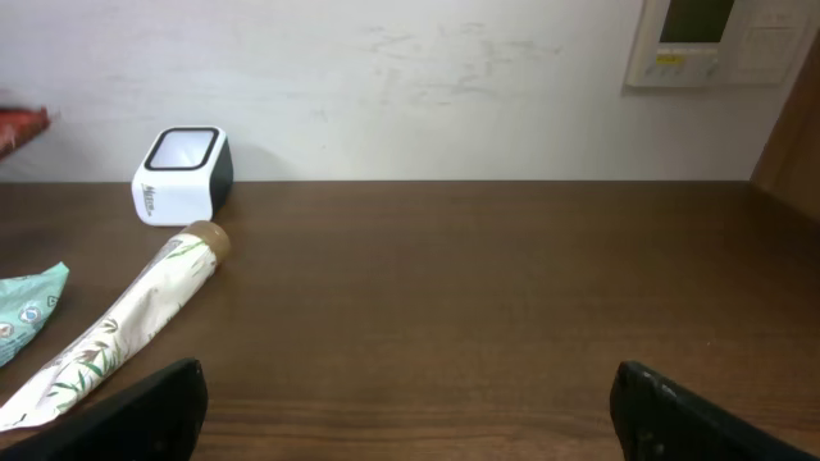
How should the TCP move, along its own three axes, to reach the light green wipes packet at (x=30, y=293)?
12.0 in to the left, 4.5 in down, 8.2 in forward

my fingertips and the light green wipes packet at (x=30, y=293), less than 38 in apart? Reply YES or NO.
YES

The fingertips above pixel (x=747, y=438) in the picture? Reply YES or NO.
YES

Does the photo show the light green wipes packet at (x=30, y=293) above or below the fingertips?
above

